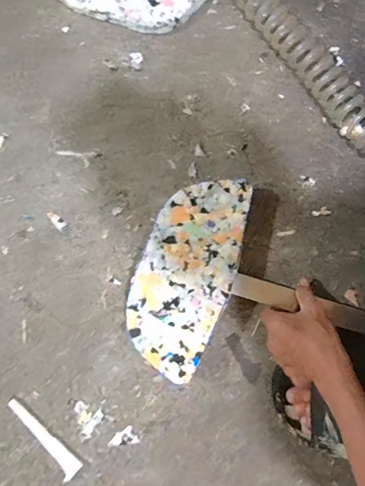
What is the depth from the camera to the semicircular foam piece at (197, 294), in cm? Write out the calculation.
Edges: (244, 179), (162, 375)
Actual span across the view ≈ 27.9 cm
Apparent span = √((244 - 162)² + (375 - 179)²) = 212 px
Focal length ≈ 410 px
Distance from the camera = focal length · actual span / apparent span = 410 · 27.9 / 212 = 54.0 cm
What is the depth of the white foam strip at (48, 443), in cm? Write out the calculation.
Edges: (14, 398), (73, 478)
Actual span across the view ≈ 13.0 cm
Apparent span = √((73 - 14)² + (478 - 398)²) = 99 px
Distance from the camera = focal length · actual span / apparent span = 410 · 13.0 / 99 = 53.8 cm
